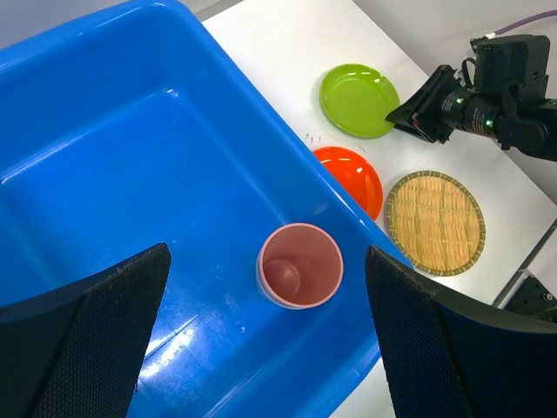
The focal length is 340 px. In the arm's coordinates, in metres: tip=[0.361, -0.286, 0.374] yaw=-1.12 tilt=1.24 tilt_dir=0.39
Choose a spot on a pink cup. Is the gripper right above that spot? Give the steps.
Pink cup: at (300, 266)
Where the gripper would land: (228, 309)
Offset right in the image ≈ 0.091 m
Offset up in the image ≈ 0.055 m
Image right, in the arm's axes = (cos(yaw), sin(yaw)) = (cos(-1.12), sin(-1.12)) = (0.436, -0.900)
Image up, in the arm's axes = (-sin(yaw), cos(yaw)) = (0.900, 0.436)
Move = offset right × image right + offset up × image up = 0.091 × (0.436, -0.900) + 0.055 × (0.900, 0.436) = (0.089, -0.058) m
Goal = tip + move = (0.361, -0.286) + (0.089, -0.058) = (0.450, -0.344) m
Distance to move = √(0.089² + (-0.058)²) = 0.106 m
Lined up (within 0.02 m)? 0.106 ≥ 0.02, so no
